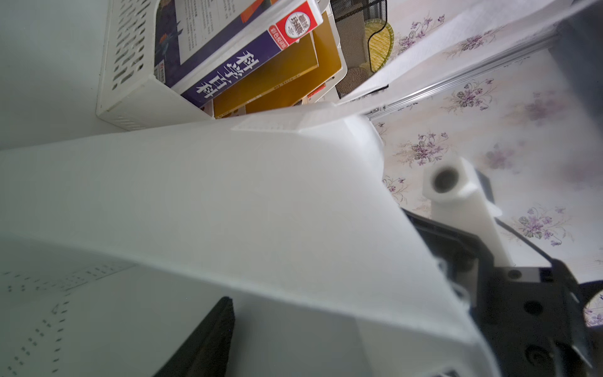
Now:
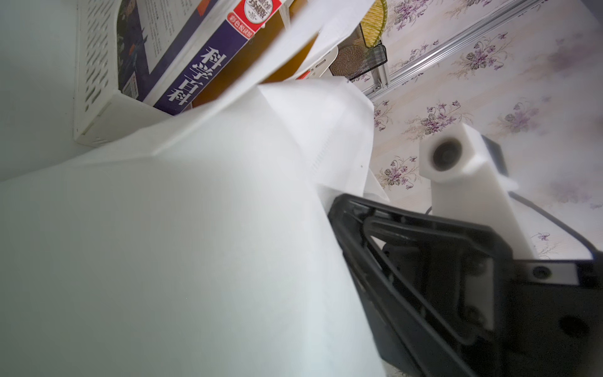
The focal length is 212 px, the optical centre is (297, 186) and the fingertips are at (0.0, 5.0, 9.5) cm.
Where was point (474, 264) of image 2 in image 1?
[464, 262]
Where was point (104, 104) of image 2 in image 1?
[136, 86]
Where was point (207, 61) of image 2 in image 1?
[241, 62]
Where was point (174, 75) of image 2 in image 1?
[207, 70]
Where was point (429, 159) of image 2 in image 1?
[431, 182]
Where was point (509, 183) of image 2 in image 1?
[495, 209]
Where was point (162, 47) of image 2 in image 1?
[198, 43]
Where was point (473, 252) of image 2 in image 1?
[463, 252]
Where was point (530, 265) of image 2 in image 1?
[507, 269]
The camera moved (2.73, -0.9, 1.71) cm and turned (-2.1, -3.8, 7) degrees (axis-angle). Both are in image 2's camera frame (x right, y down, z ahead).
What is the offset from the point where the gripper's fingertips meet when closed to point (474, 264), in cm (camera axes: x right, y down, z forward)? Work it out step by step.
Same point in image 1: (464, 262)
Lens distortion: small
Corrected for the turn = (464, 262) rotated by (2.1, 3.8, -7) degrees = (494, 235)
Parallax in y = 235 - 264 = -29 px
Pixels from centre = 235 - 186 = 49 px
Depth = (focal length * move down - pixels from centre * move ahead) / parallax = (212 * (-0.9) - 49 * 1.71) / (-29) = (-190.8 - 83.79) / (-29) = -274.59 / (-29) = 9.5 cm
Right of the camera ≈ 8.0 cm
Down from the camera ≈ 3.3 cm
Offset = (right, down, depth) - fingertips = (8.0, 3.3, 9.5) - (0.0, 5.0, 9.5) = (8.0, -1.7, 0.0) cm
Between the fingers? no
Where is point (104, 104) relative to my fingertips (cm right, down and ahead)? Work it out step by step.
Same point in image 1: (136, 86)
Lens distortion: small
Corrected for the turn = (136, 86) rotated by (2.1, 3.8, -7) degrees = (144, 100)
Parallax in x = 144 - 104 = 40 px
Pixels from centre = 144 - 297 = -153 px
Depth = (focal length * move right - pixels from centre * move ahead) / parallax = (212 * 2.73 - (-153) * 1.71) / 40 = (578.76 - (-261.63)) / 40 = 840.39 / 40 = 21.0 cm
Right of the camera ≈ -19.2 cm
Down from the camera ≈ -7.6 cm
Offset = (right, down, depth) - fingertips = (-19.2, -7.6, 21.0) - (0.0, 5.0, 9.5) = (-19.2, -12.6, 11.5) cm
Between the fingers? no
